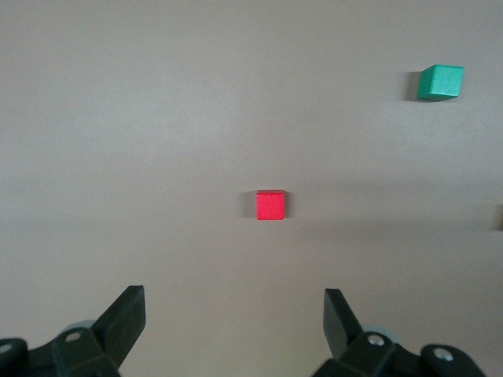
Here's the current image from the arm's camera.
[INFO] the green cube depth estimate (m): 0.51
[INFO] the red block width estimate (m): 0.05
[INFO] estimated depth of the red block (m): 0.56
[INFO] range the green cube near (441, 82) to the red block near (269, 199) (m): 0.36
